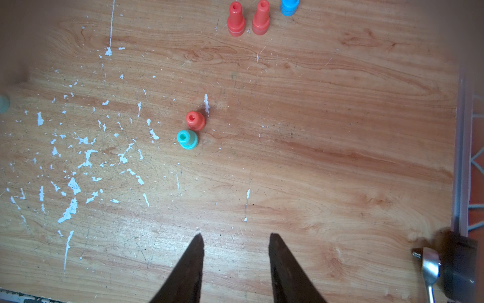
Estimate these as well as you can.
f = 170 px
In the left-right direction, the spoon at <431, 267> is displaced from the claw by 0.249 metres right.
For the arm to point straight at the spoon at <431, 267>, its up/down shift in the gripper's own frame is 0.139 metres down.
The axial distance from the jaws to the red stamp at <194, 120> is 0.150 metres.
To be level with the teal stamp at <187, 139>, the gripper must still advance 0.138 metres.
